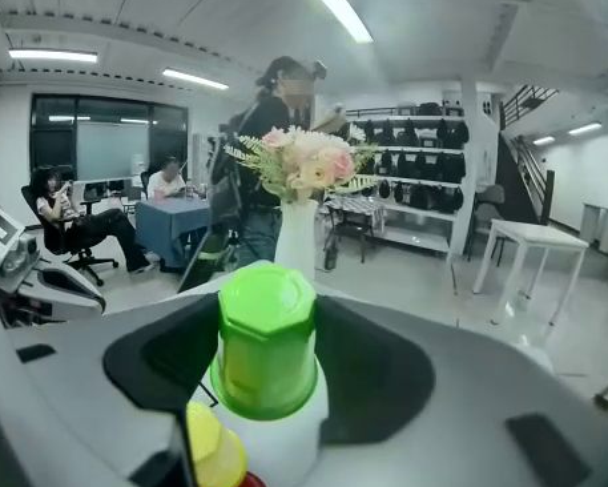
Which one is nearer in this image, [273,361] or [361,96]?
[273,361]

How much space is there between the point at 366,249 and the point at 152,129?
16.762 ft

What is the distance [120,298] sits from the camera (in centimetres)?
130.5

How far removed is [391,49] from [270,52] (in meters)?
1.85

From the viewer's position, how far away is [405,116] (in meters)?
2.28

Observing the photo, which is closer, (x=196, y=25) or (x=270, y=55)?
(x=196, y=25)

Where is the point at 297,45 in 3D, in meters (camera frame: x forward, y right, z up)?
(2.050, 0.031, 2.812)

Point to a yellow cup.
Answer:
[212,455]

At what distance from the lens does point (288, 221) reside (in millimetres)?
404

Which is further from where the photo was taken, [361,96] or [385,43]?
[361,96]

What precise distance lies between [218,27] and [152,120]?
307.9 cm

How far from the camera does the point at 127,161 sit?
10.154 ft

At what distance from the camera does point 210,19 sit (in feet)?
4.14

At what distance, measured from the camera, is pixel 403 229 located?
10.535 feet

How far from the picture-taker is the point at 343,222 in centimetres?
294.9

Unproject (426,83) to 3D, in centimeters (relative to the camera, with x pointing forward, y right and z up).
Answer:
(260.3, 227.9, 259.7)

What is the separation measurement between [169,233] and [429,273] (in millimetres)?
2690

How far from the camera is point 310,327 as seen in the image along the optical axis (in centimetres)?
9.6
